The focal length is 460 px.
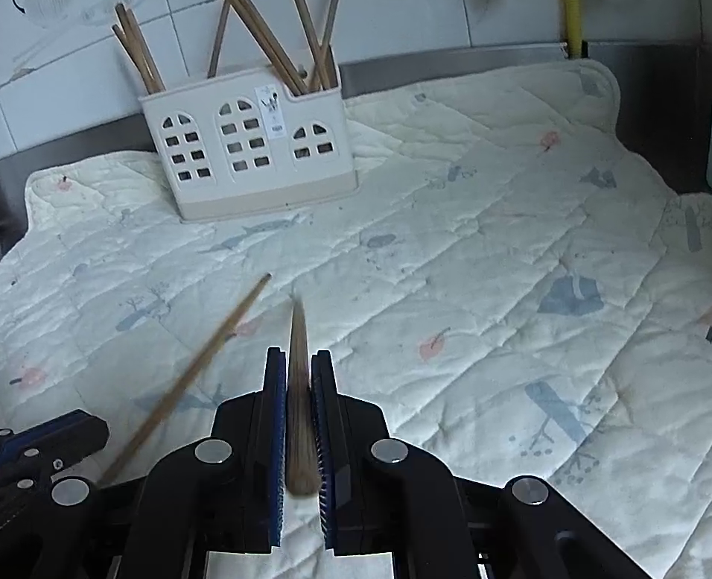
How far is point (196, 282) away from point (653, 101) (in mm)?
541

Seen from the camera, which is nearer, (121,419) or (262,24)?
(121,419)

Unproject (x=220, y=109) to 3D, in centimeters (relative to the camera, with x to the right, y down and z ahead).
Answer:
(-12.1, -16.5, 38.3)

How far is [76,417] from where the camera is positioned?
19.3 centimetres

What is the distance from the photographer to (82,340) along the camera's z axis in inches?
12.40

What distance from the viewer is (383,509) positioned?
0.075 metres

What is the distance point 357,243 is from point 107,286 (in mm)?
231

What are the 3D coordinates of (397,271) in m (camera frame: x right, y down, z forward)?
(0.030, -0.013, 0.330)

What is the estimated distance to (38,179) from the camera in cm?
52.6

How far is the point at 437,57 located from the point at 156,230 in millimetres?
358

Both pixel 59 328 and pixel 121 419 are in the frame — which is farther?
pixel 59 328

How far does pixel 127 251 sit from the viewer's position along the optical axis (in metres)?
0.427

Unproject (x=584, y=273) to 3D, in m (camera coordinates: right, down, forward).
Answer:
(0.155, -0.007, 0.283)

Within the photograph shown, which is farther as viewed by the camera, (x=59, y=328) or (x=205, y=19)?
(x=205, y=19)

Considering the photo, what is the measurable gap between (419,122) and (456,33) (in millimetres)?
113

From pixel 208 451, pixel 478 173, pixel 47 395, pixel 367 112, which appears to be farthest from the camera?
pixel 367 112

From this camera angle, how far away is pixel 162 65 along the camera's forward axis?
472 millimetres

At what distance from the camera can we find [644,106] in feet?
1.429

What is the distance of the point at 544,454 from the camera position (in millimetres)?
191

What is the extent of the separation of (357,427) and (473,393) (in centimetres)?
15.0

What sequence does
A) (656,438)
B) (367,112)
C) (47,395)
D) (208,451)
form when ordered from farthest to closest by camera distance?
(367,112) > (47,395) > (656,438) > (208,451)

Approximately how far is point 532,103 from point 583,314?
11.41 inches

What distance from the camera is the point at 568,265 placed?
0.964 ft
